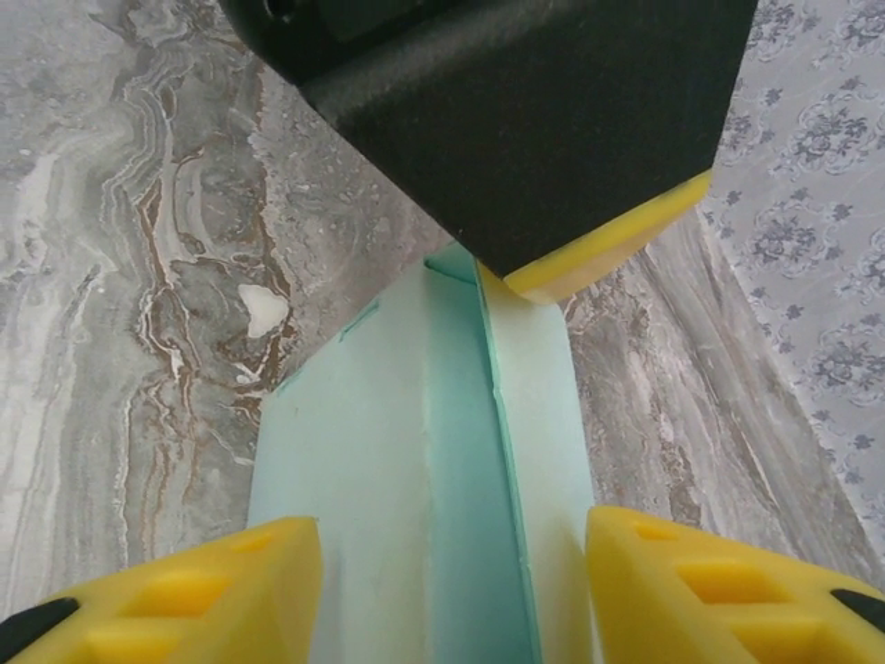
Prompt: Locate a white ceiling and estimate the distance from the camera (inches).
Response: not visible

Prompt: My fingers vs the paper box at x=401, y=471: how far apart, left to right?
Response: left: 0.4 inches

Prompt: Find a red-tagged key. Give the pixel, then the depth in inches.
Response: can't see any red-tagged key

